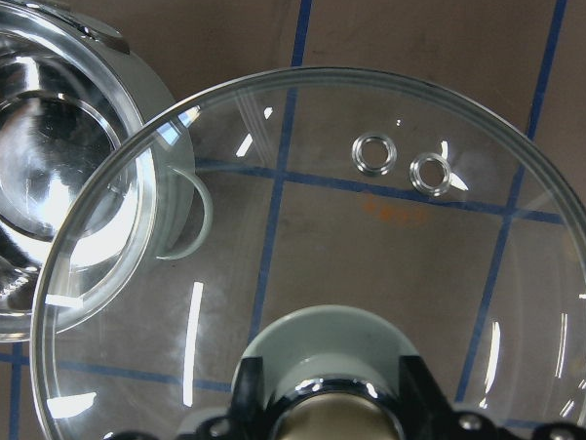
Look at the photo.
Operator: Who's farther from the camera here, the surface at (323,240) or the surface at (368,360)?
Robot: the surface at (323,240)
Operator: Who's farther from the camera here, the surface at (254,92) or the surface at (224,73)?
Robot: the surface at (224,73)
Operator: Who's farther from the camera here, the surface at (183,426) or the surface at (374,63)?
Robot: the surface at (374,63)
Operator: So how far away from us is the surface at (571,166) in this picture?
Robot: 17.5 in
